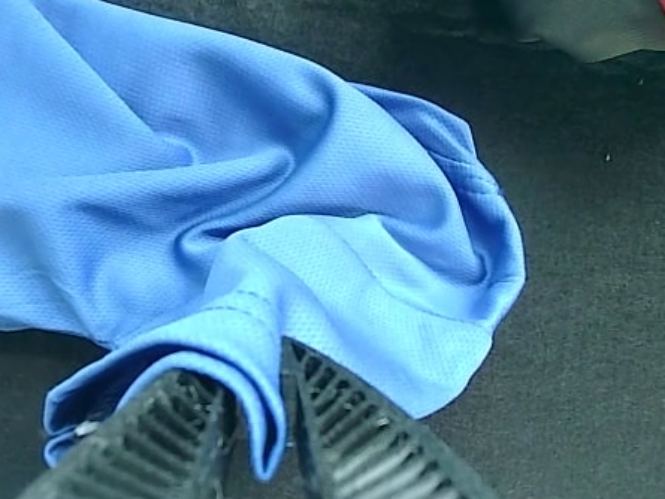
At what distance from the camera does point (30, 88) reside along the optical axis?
179 millimetres

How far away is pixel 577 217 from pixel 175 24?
0.155 meters

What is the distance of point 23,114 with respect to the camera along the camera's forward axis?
0.179 metres

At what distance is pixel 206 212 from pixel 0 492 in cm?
11.6

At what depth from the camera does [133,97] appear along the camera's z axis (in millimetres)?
189

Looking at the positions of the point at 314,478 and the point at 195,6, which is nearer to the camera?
the point at 314,478

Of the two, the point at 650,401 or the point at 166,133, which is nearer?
the point at 166,133

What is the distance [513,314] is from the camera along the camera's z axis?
0.811 ft

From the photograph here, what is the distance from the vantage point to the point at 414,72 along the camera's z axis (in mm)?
237

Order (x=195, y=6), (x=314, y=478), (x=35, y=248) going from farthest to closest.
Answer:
1. (x=195, y=6)
2. (x=35, y=248)
3. (x=314, y=478)

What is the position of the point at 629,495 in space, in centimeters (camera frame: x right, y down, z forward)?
(10.9, 9.0, 25.9)

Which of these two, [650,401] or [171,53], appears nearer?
[171,53]

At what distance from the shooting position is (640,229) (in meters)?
0.257

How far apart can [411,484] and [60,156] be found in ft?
0.441

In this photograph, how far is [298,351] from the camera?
0.125 meters

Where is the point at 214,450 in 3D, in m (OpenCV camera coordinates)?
(-0.018, 0.030, 0.102)

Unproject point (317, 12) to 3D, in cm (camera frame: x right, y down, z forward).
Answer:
(-0.5, -8.0, 22.9)

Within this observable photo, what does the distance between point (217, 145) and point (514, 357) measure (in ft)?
0.432

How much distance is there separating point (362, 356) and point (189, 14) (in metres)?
0.128

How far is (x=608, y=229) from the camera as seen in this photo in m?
0.255

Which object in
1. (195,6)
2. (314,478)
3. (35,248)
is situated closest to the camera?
(314,478)

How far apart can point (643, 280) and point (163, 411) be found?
0.683ft

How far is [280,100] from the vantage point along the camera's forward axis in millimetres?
188
